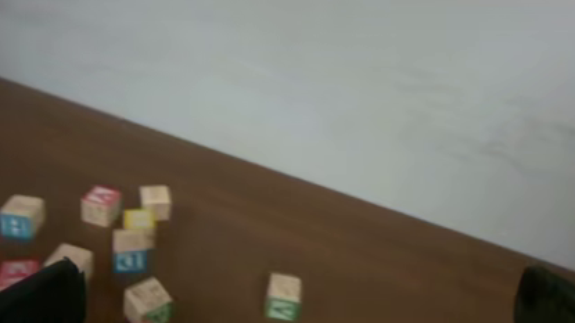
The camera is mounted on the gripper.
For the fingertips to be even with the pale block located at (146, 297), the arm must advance 22.4 centimetres.
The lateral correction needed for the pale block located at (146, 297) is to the left.
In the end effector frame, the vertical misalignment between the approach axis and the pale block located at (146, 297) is 23.5 centimetres down.
